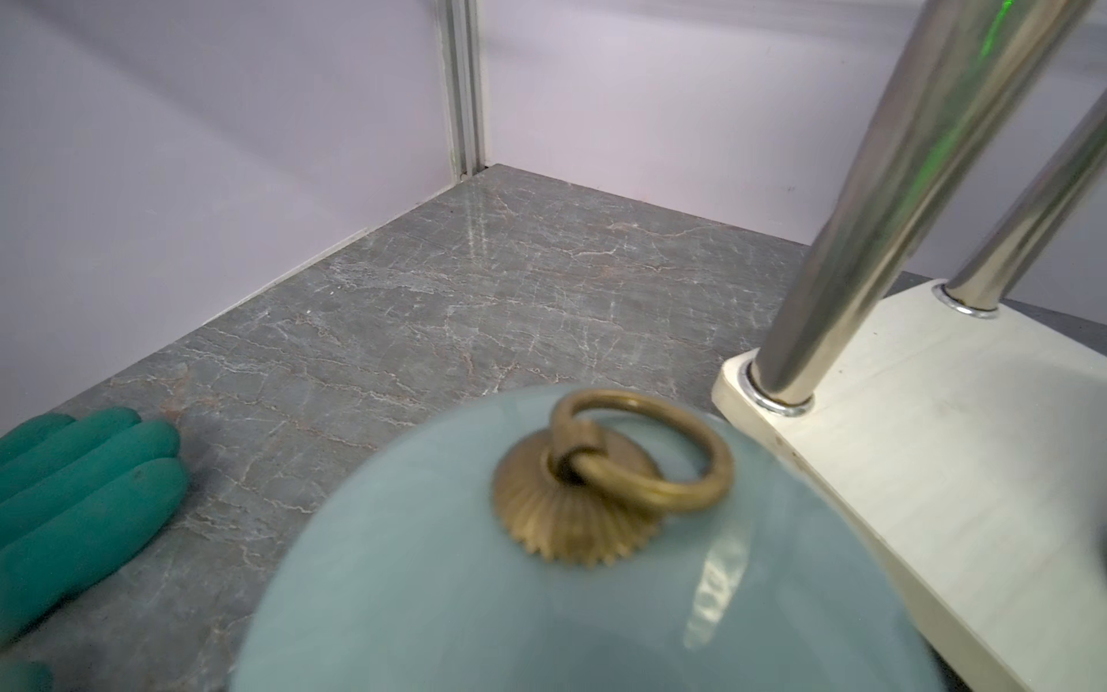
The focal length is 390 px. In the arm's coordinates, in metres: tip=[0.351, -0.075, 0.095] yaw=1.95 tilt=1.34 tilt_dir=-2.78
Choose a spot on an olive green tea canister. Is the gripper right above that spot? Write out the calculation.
Olive green tea canister: at (712, 572)
Spot straight below the gripper: (538, 659)
Gap right in the picture ~ 0.021 m
Gap up in the picture ~ -0.015 m (as if seen from straight overhead; perspective puts the point's pixel above the landing spot)
Picture right, in the arm's axes = (cos(yaw), sin(yaw)) = (cos(1.95), sin(1.95)) = (-0.370, 0.929)
Picture up, in the arm's axes = (-sin(yaw), cos(yaw)) = (-0.929, -0.370)
Move = gap right * picture right + gap up * picture up = 0.021 * (-0.370, 0.929) + (-0.015) * (-0.929, -0.370) = (0.006, 0.025) m
New position = tip + move = (0.351, -0.075) + (0.006, 0.025) = (0.357, -0.050) m
Distance to move = sqrt(0.006**2 + 0.025**2) = 0.026 m
Lined up (within 0.02 m)? 0.026 >= 0.02, so no
